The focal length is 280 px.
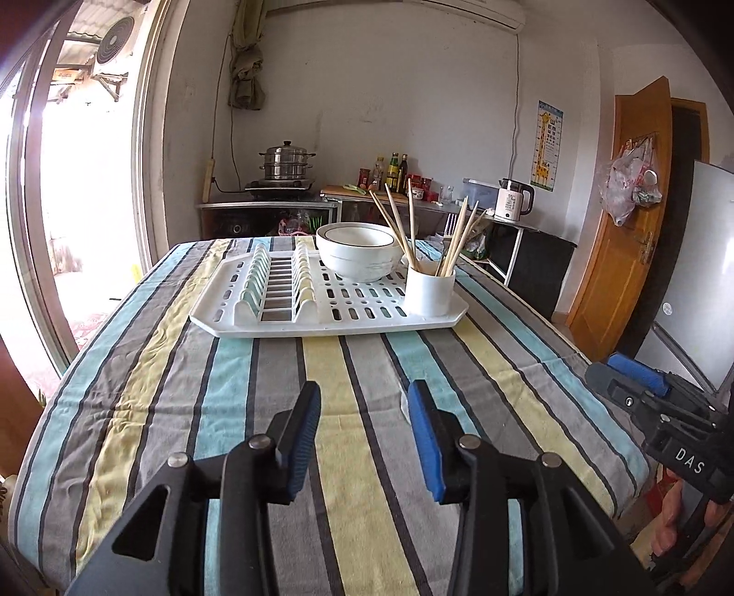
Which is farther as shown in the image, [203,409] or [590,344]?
[590,344]

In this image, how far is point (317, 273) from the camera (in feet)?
1.585

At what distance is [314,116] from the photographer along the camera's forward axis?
139.6 centimetres

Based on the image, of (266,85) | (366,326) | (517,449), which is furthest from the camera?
(266,85)

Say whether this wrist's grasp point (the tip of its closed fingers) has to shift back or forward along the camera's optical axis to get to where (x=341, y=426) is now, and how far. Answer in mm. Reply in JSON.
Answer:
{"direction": "forward", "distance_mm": 97}

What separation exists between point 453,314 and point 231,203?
1.242 m

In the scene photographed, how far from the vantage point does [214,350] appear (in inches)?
11.43

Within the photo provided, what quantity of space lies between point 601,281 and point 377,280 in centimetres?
187.1

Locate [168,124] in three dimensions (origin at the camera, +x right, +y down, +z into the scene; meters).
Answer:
(-0.814, -0.797, 0.761)

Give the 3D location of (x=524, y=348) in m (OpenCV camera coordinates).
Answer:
(0.233, 0.047, 0.357)

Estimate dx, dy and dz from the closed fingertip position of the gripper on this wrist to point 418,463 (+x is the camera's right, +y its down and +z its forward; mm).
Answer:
(45, 84, 70)

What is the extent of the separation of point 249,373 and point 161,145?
116.6 centimetres

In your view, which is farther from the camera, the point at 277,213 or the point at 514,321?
the point at 277,213

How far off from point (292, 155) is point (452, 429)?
1.513 metres

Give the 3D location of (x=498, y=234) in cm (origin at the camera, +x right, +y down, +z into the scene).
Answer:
(90.1, -53.9, 166.1)

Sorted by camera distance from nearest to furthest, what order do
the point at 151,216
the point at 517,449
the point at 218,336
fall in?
the point at 517,449
the point at 218,336
the point at 151,216

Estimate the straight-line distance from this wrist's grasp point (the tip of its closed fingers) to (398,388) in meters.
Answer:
0.153

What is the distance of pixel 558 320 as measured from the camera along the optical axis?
1.896m

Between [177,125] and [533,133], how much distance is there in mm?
2127

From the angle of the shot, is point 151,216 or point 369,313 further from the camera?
point 151,216

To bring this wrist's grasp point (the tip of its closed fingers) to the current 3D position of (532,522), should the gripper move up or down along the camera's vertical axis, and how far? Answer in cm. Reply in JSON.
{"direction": "down", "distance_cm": 1.9}

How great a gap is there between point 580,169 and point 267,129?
222.1cm

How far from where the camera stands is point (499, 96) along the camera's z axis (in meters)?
1.283

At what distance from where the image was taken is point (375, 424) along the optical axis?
233mm

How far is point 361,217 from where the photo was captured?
1600 mm

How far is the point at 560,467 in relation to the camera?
0.186 feet

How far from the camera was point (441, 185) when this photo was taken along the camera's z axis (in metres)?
1.621
